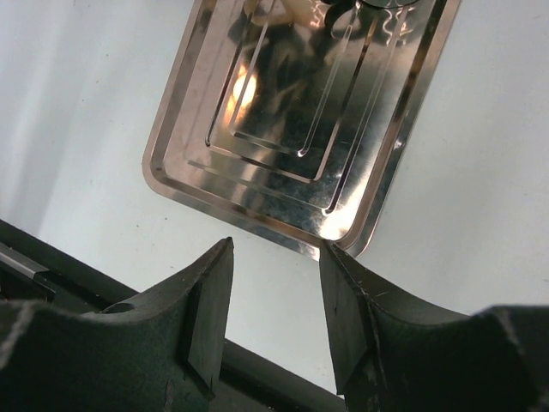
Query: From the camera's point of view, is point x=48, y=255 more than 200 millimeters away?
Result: yes
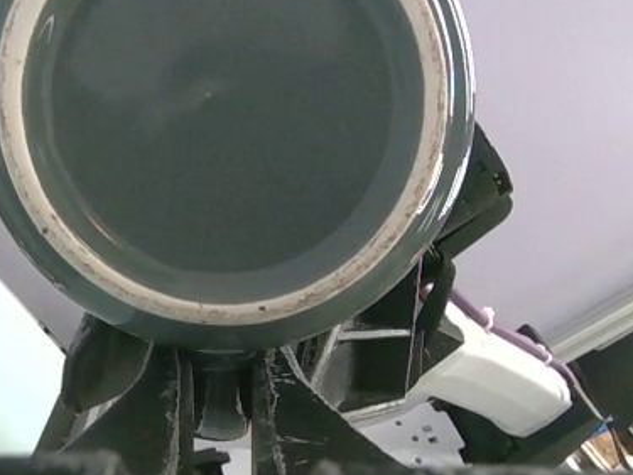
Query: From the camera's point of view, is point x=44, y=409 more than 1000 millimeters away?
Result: no
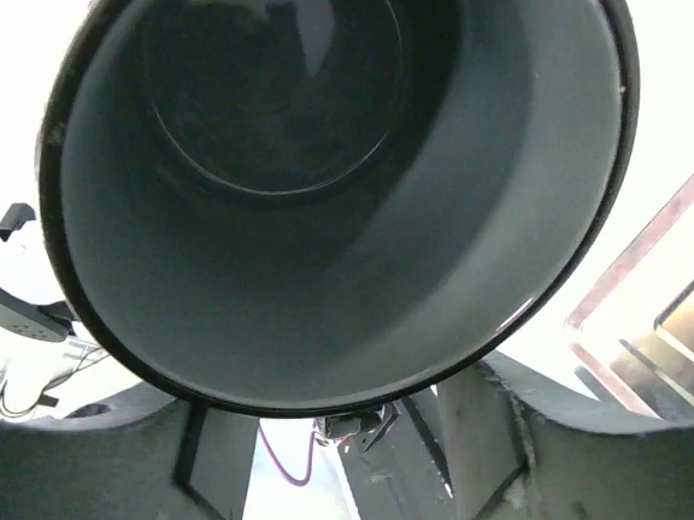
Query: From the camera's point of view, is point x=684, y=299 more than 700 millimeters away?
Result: no
